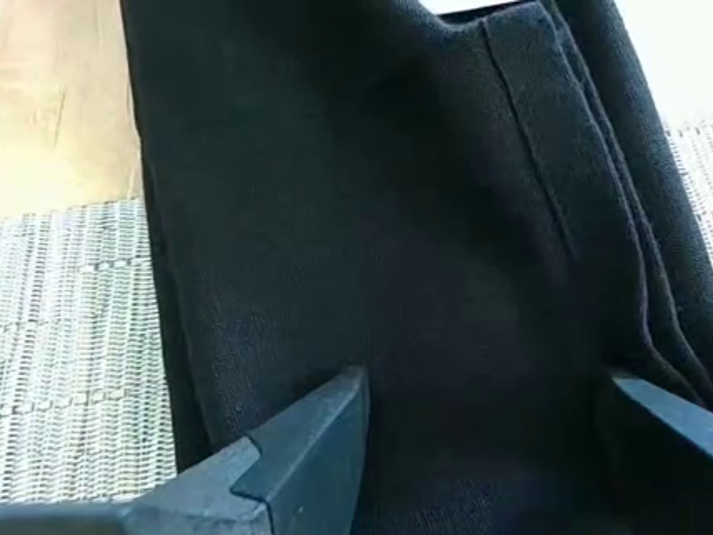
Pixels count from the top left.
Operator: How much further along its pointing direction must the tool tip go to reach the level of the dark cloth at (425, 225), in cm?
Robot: 2.3 centimeters.
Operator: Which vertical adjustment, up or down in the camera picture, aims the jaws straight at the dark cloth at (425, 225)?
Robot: Up.
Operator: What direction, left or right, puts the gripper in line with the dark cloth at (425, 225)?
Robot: Left.
